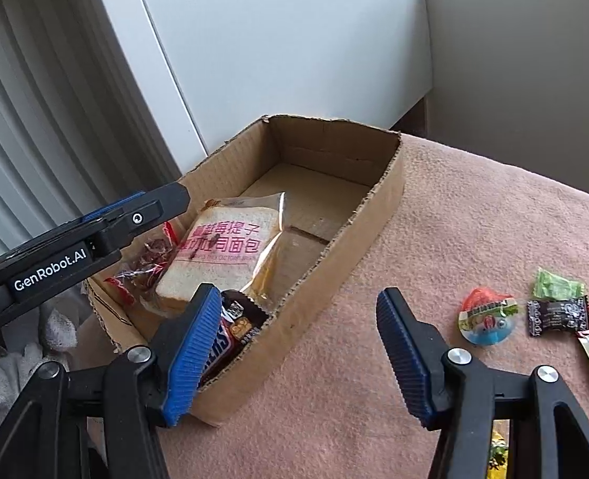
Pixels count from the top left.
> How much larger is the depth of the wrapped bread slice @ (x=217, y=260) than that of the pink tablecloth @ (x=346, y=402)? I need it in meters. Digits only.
0.052
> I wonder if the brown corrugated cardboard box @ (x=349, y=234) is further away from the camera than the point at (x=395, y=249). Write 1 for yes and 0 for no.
0
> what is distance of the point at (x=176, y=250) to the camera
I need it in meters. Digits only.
0.261
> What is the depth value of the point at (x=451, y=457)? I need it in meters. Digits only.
0.047
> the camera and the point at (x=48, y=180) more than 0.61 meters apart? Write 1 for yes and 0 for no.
0
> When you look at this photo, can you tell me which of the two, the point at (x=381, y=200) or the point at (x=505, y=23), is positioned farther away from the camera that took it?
point at (x=505, y=23)
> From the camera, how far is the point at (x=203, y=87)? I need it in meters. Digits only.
0.310
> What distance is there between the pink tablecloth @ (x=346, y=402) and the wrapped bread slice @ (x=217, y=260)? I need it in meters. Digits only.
0.135
